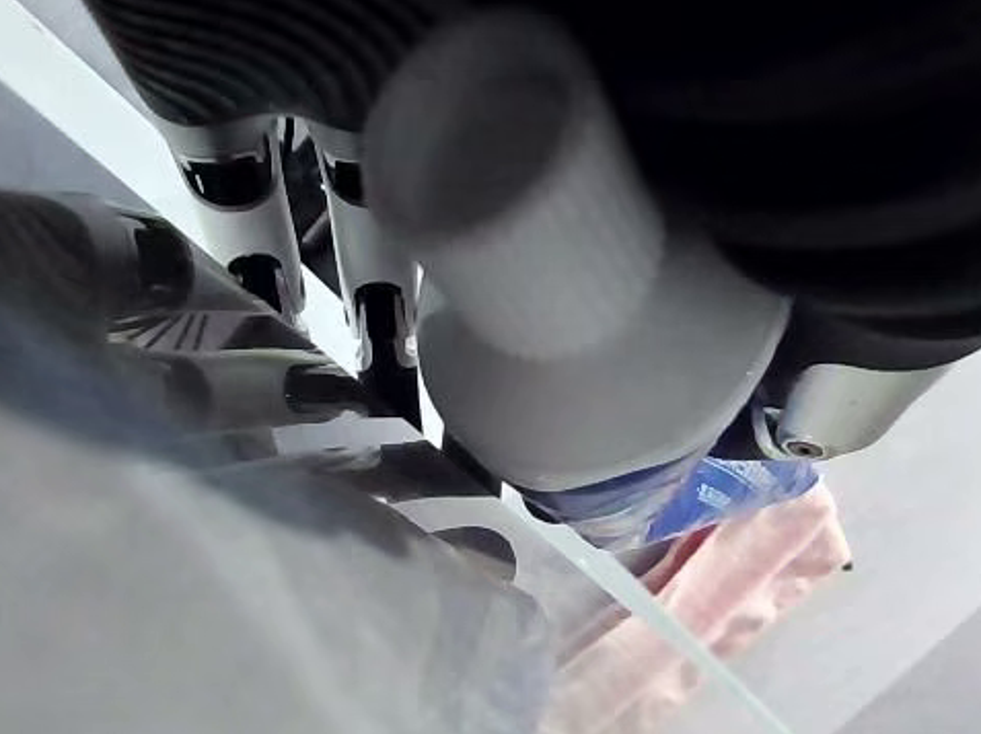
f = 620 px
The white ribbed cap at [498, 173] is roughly 2 cm across.
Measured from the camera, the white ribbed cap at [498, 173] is 5 cm away.
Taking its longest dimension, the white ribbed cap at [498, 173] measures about 3 cm.
